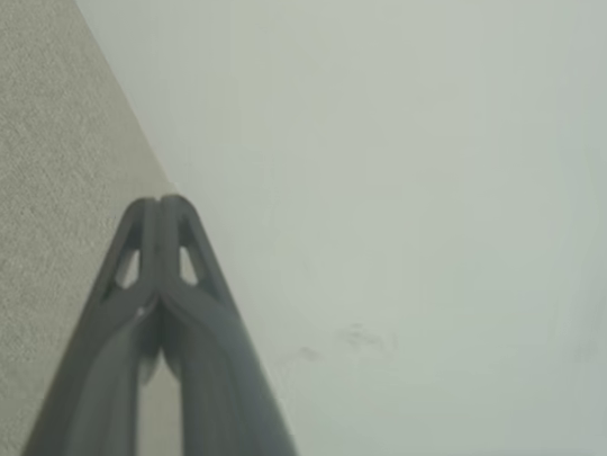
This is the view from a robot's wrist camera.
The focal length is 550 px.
Which one is farther, camera-wise: the spot at pixel column 28, row 23 or the spot at pixel column 349, row 368?
Answer: The spot at pixel column 349, row 368.
Which one is farther, camera-wise: the spot at pixel column 322, row 324 or the spot at pixel column 215, row 124?
Answer: The spot at pixel column 322, row 324.
Which one is farther, camera-wise: the spot at pixel column 365, row 163 or the spot at pixel column 70, row 79?
Answer: The spot at pixel column 365, row 163.
camera to the spot at pixel column 537, row 112 distance pls
Answer: 708 mm.
Could you work out the distance between the spot at pixel column 349, row 368 and the spot at pixel column 537, row 112?
Answer: 533 mm.
